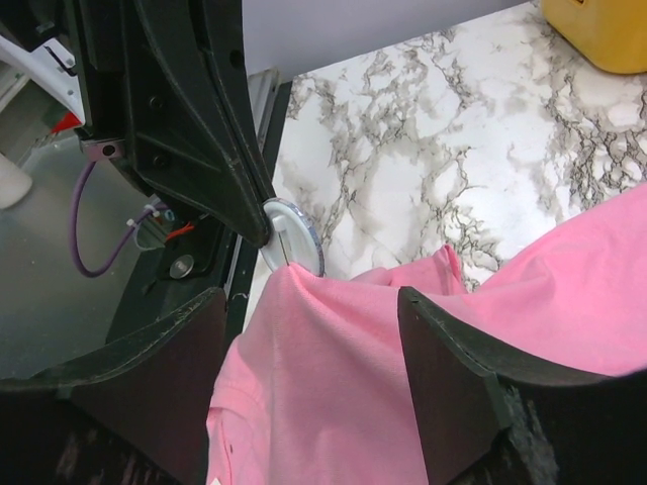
what depth is the spot at (35, 222) at
61.9 centimeters
In this picture, how far from the camera is the spot at (347, 159)?
44.4 centimeters
what depth is the spot at (453, 447) at
8.7 centimeters
